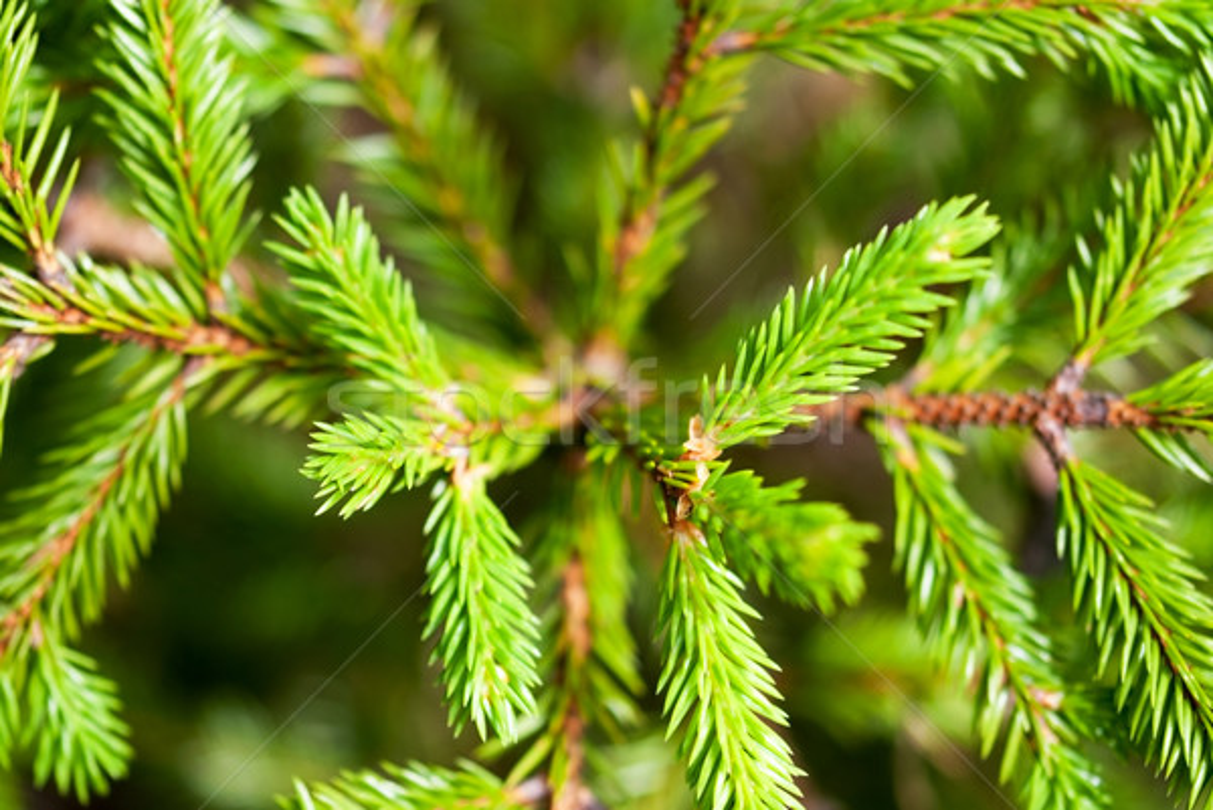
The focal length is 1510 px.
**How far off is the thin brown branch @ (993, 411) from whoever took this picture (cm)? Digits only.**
23.7

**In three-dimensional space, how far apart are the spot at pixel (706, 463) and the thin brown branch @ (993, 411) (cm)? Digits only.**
5.6

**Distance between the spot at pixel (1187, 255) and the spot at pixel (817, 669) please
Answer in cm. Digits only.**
11.1

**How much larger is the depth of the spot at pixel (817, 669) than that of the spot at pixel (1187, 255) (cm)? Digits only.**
6.8

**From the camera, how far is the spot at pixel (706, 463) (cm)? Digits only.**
20.8

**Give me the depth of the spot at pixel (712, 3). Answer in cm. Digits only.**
23.5

